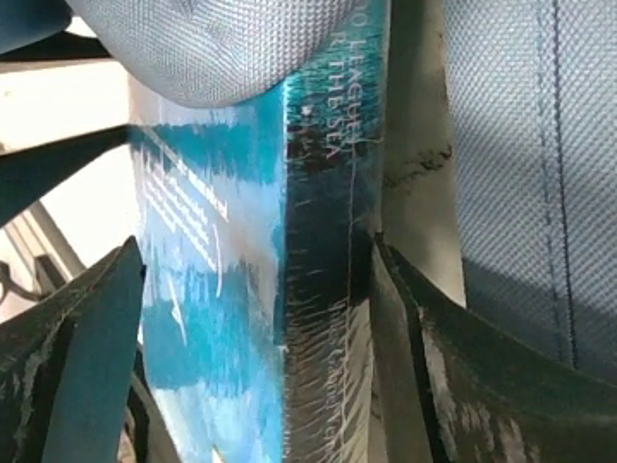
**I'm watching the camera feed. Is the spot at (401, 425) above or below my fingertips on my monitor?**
below

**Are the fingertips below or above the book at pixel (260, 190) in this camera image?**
below

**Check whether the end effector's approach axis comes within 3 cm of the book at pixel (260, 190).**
yes

